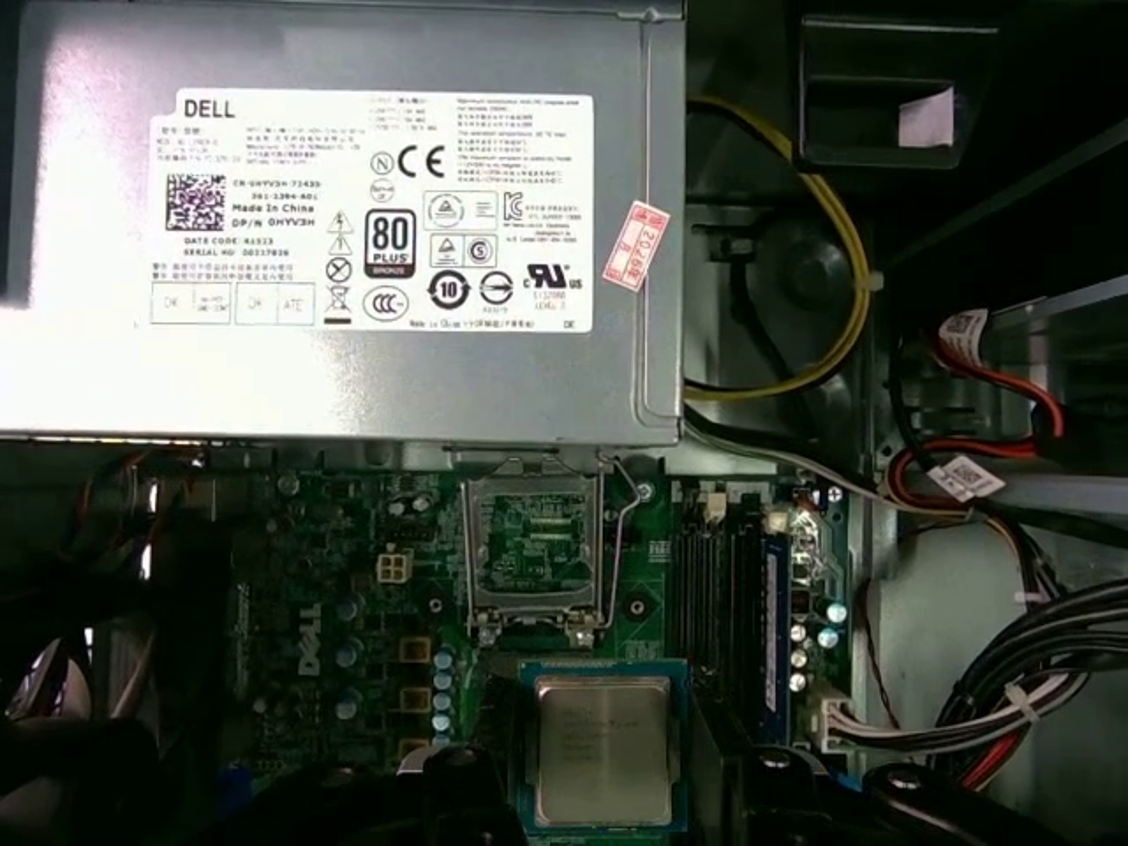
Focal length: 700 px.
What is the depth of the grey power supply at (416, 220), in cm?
12.1
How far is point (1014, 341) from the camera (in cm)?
21.1
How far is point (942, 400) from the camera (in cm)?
27.2
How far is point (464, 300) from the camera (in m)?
0.121
